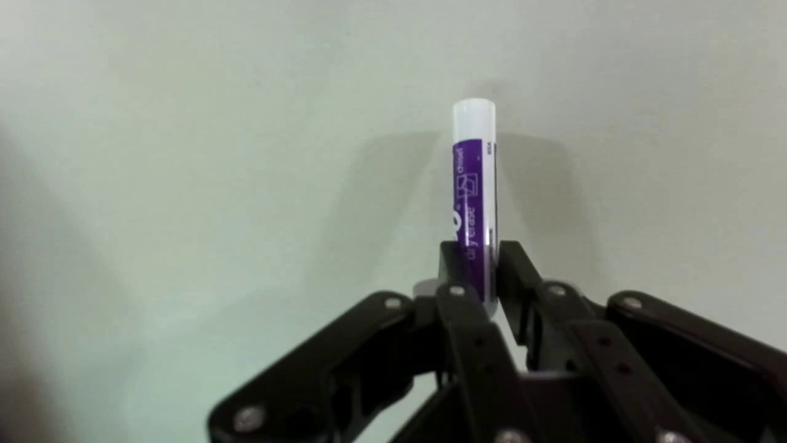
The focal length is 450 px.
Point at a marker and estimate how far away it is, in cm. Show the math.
Position in the image: (474, 179)
Edge pixels: (453, 206), (496, 205)
Span in the image = √((496 − 453)² + (206 − 205)²) = 43 px
True span ≈ 1.6 cm
Distance = focal length × true span ÷ span in the image = 450 × 1.6 ÷ 43 = 16.7 cm
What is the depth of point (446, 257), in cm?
15.7
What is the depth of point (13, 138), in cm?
20.7
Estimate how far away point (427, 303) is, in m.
0.131
